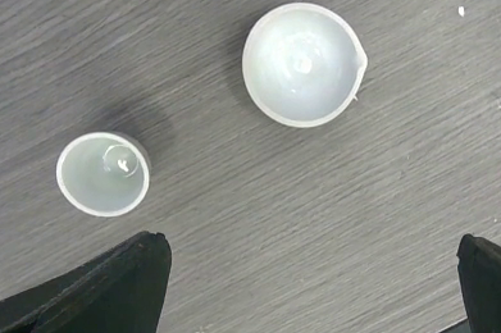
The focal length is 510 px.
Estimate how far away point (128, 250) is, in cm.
12.5
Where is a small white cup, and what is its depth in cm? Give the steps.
Pixel: (101, 170)
Edges: (103, 132), (103, 215)
Apparent span = 215 - 132 = 83 px
Physical span: about 4.4 cm
Depth = focal length * physical span / apparent span = 510 * 4.4 / 83 = 27.0 cm
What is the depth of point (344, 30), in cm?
26.9
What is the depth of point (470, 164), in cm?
32.1
